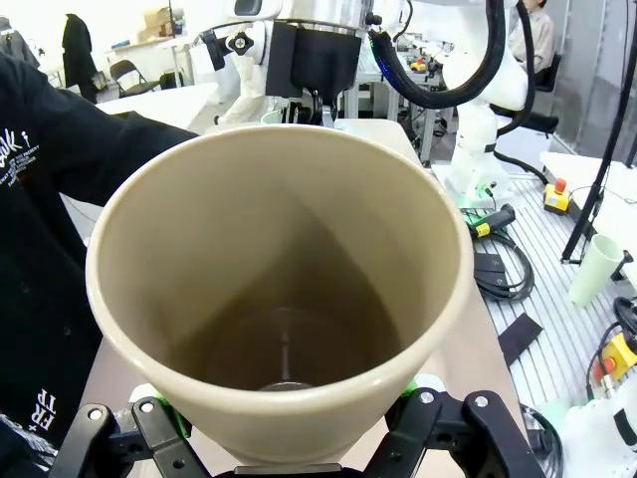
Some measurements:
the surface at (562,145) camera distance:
2980 millimeters
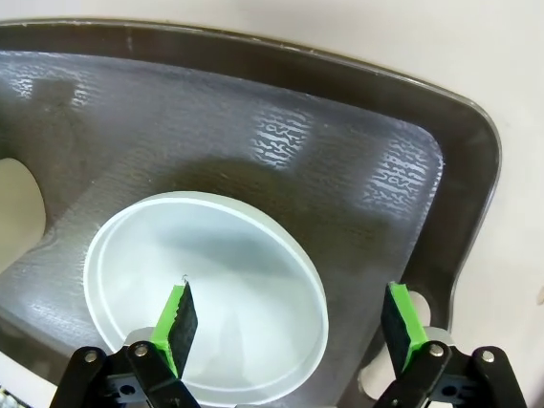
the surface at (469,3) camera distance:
134 millimeters
